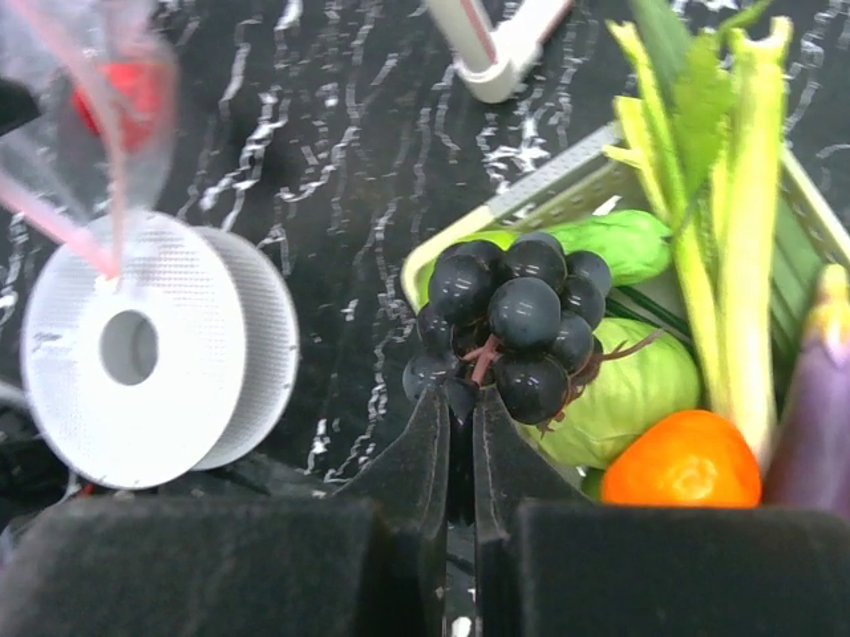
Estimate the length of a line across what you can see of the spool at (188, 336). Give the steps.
True size ≈ 20.9 cm
Endpoints: (25, 387), (293, 304)
Size in the image = sqrt((293 - 25)^2 + (387 - 304)^2) = 281 px
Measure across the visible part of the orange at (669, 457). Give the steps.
True size ≈ 6.2 cm
Endpoints: (617, 457), (755, 459)
Size in the image = sqrt((755 - 617)^2 + (459 - 457)^2) = 138 px
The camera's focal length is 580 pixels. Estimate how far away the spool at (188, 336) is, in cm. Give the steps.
Depth = focal length * true size / size in the image = 580 * 20.9 / 281 = 43.1 cm
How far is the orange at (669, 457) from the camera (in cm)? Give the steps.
Depth = focal length * true size / size in the image = 580 * 6.2 / 138 = 26.1 cm
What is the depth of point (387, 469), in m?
0.09
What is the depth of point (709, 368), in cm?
30.4
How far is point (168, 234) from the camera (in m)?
0.40
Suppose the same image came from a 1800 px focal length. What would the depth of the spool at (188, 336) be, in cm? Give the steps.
Depth = focal length * true size / size in the image = 1800 * 20.9 / 281 = 133.9 cm
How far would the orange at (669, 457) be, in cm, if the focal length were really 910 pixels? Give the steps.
Depth = focal length * true size / size in the image = 910 * 6.2 / 138 = 40.9 cm
